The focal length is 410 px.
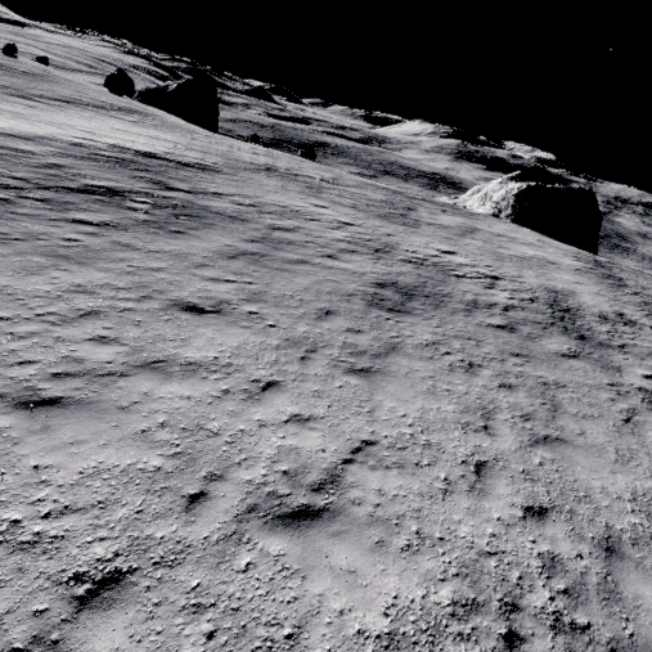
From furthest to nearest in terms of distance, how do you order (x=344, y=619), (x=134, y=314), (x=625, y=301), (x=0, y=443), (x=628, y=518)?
(x=625, y=301) → (x=134, y=314) → (x=628, y=518) → (x=0, y=443) → (x=344, y=619)

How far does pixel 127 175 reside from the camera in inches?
751

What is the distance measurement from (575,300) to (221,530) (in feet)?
64.8

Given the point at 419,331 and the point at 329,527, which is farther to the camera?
the point at 419,331

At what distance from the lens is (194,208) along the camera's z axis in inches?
675

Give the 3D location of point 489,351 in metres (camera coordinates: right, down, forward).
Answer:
(4.84, 0.72, 12.03)

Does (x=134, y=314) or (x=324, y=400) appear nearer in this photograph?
(x=324, y=400)

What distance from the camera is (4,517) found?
4884 millimetres

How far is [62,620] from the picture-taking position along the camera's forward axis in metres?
4.19

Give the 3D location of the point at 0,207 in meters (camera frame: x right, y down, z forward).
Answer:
(-9.64, -3.56, 12.40)

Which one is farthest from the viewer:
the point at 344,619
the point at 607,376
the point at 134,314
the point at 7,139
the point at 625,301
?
the point at 625,301

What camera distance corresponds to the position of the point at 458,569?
220 inches

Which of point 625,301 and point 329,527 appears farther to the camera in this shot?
point 625,301

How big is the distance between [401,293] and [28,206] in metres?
12.4

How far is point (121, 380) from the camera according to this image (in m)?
7.27

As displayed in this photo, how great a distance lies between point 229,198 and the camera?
20.1m

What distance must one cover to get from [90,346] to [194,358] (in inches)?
72.6

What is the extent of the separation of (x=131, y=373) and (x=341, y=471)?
402cm

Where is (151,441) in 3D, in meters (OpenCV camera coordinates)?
(-2.54, 1.66, 6.27)

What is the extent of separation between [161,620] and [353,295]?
10.1 m

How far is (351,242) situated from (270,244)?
15.2 feet

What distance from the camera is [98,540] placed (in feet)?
16.0

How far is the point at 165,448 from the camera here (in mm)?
6226
